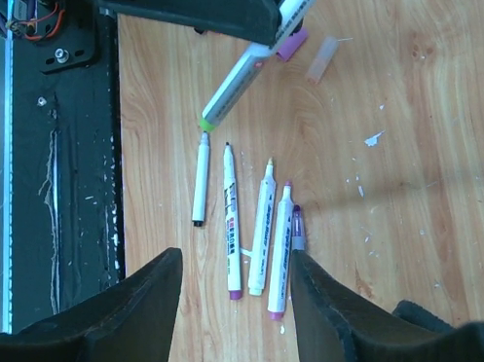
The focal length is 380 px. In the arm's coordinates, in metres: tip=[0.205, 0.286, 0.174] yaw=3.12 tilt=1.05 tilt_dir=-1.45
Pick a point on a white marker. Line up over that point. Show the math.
White marker: at (257, 277)
Where the gripper would land: (288, 266)
Error right in the picture ≈ -0.024 m
Error up in the picture ≈ -0.010 m
Picture right, in the arm's axes = (cos(yaw), sin(yaw)) = (cos(3.12), sin(3.12)) = (-1.000, 0.022)
Picture up, in the arm's axes = (-sin(yaw), cos(yaw)) = (-0.022, -1.000)
Move = error right × picture right + error up × picture up = -0.024 × (-1.000, 0.022) + (-0.010) × (-0.022, -1.000) = (0.024, 0.009) m
New position = tip + move = (0.205, 0.286) + (0.024, 0.009) = (0.229, 0.295) m
Length of the move = √(0.024² + 0.009²) = 0.026 m
Already lined up (within 0.02 m)? 0.026 ≥ 0.02, so no
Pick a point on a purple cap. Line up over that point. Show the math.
Purple cap: at (285, 56)
Where the gripper would land: (288, 266)
Error right in the picture ≈ 0.000 m
Error up in the picture ≈ 0.179 m
Picture right, in the arm's axes = (cos(yaw), sin(yaw)) = (cos(3.12), sin(3.12)) = (-1.000, 0.022)
Picture up, in the arm's axes = (-sin(yaw), cos(yaw)) = (-0.022, -1.000)
Move = error right × picture right + error up × picture up = 0.000 × (-1.000, 0.022) + 0.179 × (-0.022, -1.000) = (-0.004, -0.179) m
New position = tip + move = (0.205, 0.286) + (-0.004, -0.179) = (0.201, 0.107) m
Length of the move = √((-0.004)² + (-0.179)²) = 0.179 m
Already lined up (within 0.02 m)? 0.179 ≥ 0.02, so no
